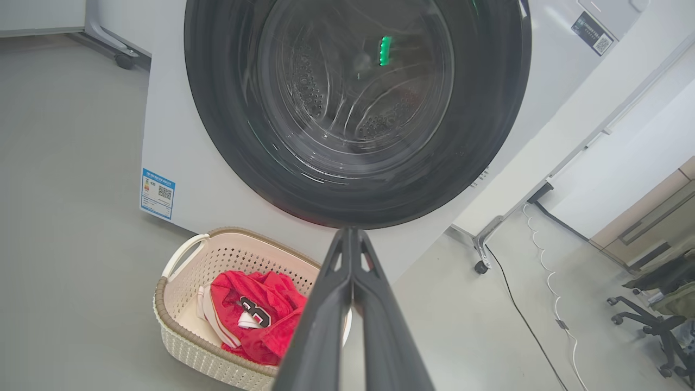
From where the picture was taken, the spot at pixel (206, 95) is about 384 mm away.
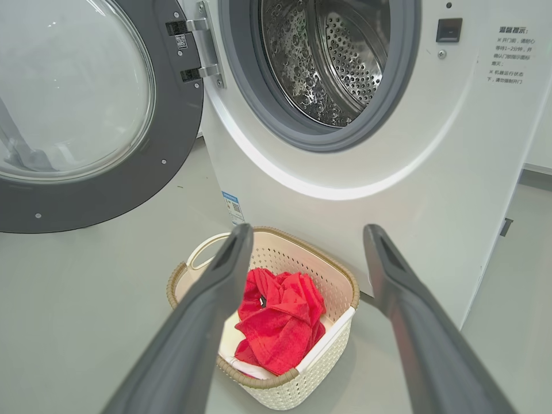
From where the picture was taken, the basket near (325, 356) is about 361 mm away.
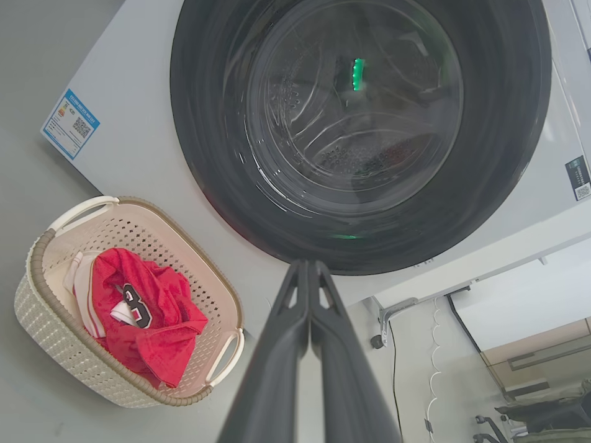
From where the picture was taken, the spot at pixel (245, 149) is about 454 mm away.
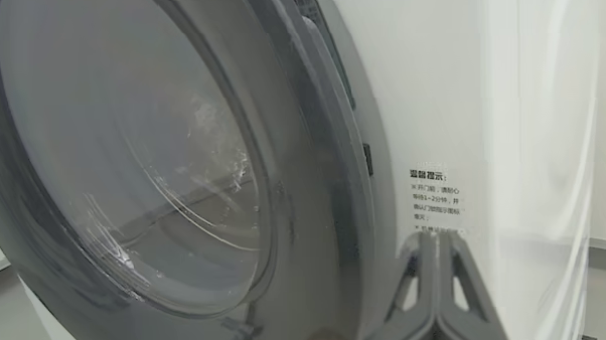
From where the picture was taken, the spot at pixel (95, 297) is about 506 mm away.
